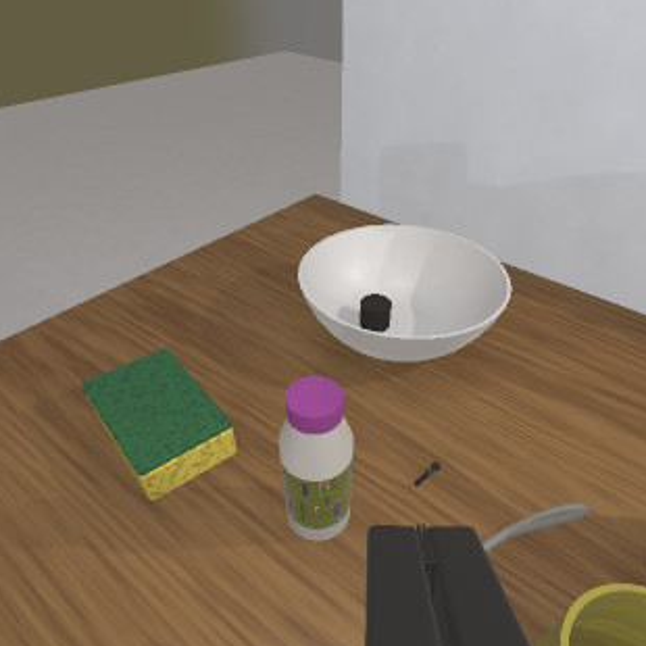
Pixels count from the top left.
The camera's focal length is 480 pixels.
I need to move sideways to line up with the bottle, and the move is 42mm left.
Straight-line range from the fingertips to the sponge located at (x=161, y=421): 260mm.
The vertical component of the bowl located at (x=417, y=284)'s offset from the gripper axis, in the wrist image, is 90mm up.
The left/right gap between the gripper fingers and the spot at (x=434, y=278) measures 52mm right.
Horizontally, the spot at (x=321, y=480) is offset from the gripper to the left.
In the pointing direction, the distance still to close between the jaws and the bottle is 131mm.
